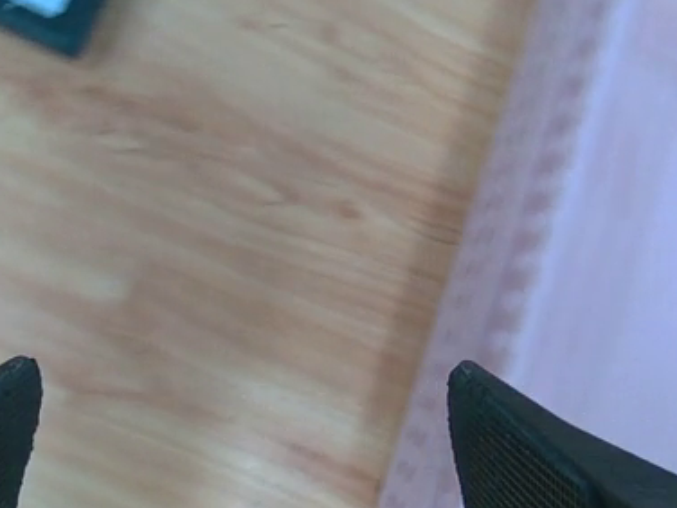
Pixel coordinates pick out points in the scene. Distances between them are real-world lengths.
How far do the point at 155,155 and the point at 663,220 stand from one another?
9.47 inches

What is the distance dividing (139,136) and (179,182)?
0.028 meters

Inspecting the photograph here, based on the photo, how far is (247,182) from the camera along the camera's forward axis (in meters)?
0.352

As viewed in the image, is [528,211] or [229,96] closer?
[528,211]

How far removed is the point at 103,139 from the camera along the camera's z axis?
0.341 meters

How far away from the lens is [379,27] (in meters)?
0.368

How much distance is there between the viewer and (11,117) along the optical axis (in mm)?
334

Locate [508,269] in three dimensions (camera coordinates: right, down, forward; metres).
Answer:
(0.058, 0.005, 0.276)

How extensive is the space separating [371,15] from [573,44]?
0.360 ft

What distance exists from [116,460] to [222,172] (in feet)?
0.451

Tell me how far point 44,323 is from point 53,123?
0.089 meters

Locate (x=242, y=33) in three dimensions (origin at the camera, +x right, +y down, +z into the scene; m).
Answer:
(-0.045, -0.101, 0.356)

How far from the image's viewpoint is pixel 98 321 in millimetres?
337

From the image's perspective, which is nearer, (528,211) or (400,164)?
(528,211)

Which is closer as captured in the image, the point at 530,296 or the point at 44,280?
the point at 530,296

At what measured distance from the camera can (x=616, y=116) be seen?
0.382 metres

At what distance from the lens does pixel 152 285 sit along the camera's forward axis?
34.2 centimetres

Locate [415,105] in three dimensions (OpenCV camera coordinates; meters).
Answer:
(0.035, -0.069, 0.369)

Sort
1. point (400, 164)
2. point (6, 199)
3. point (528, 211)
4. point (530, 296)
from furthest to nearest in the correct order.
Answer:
1. point (400, 164)
2. point (6, 199)
3. point (528, 211)
4. point (530, 296)

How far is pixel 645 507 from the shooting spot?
8.2cm

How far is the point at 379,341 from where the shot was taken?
0.360 metres

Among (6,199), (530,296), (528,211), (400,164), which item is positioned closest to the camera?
(530,296)

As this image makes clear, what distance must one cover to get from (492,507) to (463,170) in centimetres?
26.6
